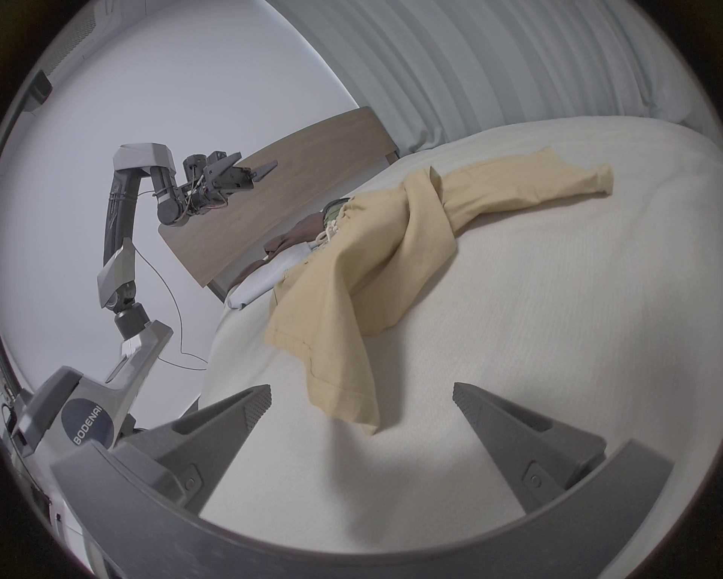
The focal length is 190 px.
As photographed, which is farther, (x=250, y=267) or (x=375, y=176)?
(x=375, y=176)

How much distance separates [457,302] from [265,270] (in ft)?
1.514

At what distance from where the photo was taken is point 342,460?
0.280 ft

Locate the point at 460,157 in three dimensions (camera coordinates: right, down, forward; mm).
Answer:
(288, -383, 459)

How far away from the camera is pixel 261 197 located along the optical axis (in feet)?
2.882

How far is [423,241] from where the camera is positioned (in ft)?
0.494

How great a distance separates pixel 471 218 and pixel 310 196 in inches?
40.38

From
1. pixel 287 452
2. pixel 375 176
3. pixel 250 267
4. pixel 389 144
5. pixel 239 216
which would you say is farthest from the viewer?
pixel 389 144

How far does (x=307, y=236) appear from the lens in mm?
503

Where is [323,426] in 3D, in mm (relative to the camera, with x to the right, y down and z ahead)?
(-24, 87, 109)

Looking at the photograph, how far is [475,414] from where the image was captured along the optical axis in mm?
66

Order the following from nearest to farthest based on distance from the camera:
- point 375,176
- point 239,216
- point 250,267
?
point 250,267
point 239,216
point 375,176

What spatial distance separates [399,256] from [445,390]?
0.321ft

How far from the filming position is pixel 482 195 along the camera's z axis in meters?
0.160

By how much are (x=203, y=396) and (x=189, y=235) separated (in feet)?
2.863

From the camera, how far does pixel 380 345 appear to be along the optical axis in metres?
0.138

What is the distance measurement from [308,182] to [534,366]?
1177 mm

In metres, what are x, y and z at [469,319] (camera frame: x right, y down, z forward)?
(0.068, 0.018, 0.112)

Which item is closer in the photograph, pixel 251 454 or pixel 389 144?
pixel 251 454

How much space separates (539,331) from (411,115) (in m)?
1.419

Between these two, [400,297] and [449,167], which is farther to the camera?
[449,167]

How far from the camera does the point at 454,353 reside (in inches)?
3.99

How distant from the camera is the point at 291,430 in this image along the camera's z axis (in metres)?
0.117
